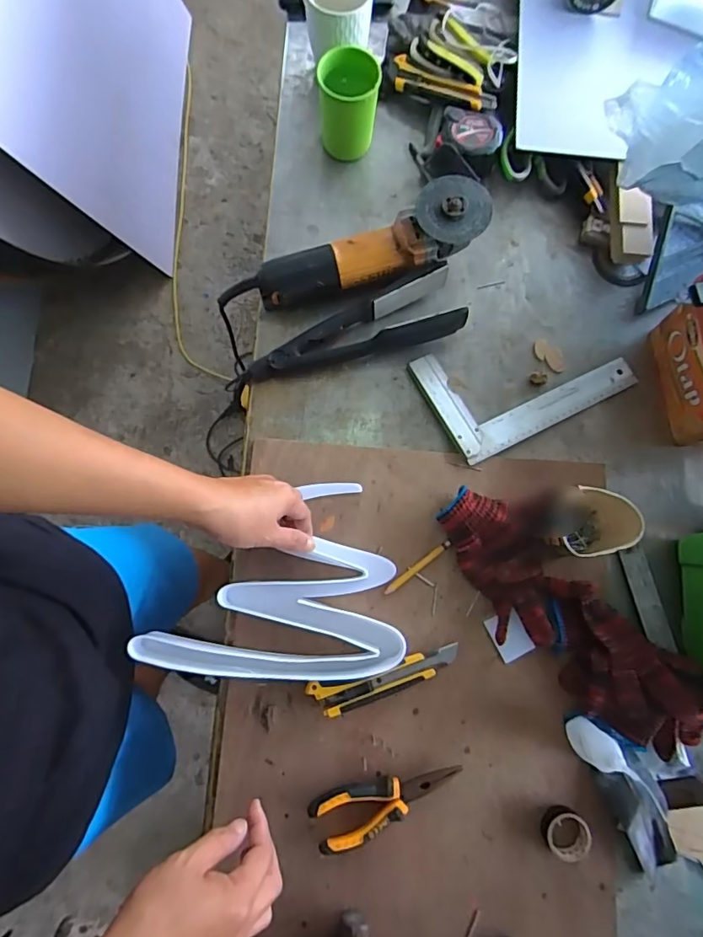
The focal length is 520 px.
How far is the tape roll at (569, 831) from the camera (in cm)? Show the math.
Edge pixels: (567, 807), (567, 863)
Physical size ≈ 5.7 cm
Apparent size = 863 - 807 = 56 px
Depth = focal length * physical size / apparent size = 520 * 5.7 / 56 = 52.9 cm
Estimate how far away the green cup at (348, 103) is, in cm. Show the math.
Edge pixels: (349, 44), (349, 163)
Physical size ≈ 15.4 cm
Apparent size = 163 - 44 = 119 px
Depth = focal length * physical size / apparent size = 520 * 15.4 / 119 = 67.3 cm
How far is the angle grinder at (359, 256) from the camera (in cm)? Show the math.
Edge pixels: (220, 311), (480, 183)
Physical size ≈ 35.2 cm
Apparent size = sqrt((480 - 220)^2 + (311 - 183)^2) = 290 px
Depth = focal length * physical size / apparent size = 520 * 35.2 / 290 = 63.1 cm
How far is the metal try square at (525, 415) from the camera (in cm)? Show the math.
Edge pixels: (452, 443), (622, 358)
Physical size ≈ 23.6 cm
Apparent size = sqrt((622 - 452)^2 + (443 - 358)^2) = 190 px
Depth = focal length * physical size / apparent size = 520 * 23.6 / 190 = 64.6 cm
